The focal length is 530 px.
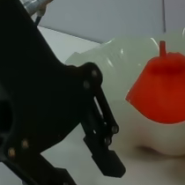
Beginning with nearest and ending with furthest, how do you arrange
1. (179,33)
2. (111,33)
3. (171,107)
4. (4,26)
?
(4,26), (171,107), (179,33), (111,33)

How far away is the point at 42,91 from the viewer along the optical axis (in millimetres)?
300

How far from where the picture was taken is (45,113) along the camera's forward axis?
303mm

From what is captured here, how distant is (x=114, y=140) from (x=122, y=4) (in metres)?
0.26

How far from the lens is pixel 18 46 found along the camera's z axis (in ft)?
0.95

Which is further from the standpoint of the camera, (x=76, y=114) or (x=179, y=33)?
(x=179, y=33)

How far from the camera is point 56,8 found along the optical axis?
0.80 m

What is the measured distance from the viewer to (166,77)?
448 mm

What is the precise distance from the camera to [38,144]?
30.6 cm

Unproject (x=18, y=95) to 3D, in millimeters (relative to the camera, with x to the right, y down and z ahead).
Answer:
(-41, 2, 294)

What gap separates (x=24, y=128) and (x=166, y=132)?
0.14 m

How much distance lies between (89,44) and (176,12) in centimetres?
16.6

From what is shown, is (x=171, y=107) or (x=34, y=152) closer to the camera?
(x=34, y=152)

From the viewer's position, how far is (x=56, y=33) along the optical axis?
2.642ft

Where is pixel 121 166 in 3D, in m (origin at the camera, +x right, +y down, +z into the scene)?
(0.020, 0.051, 0.380)

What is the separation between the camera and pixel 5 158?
0.30 metres

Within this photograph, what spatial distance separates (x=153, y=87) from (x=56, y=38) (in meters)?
0.36

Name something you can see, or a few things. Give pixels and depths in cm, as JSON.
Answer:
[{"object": "orange", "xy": [172, 87], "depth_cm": 44.3}]
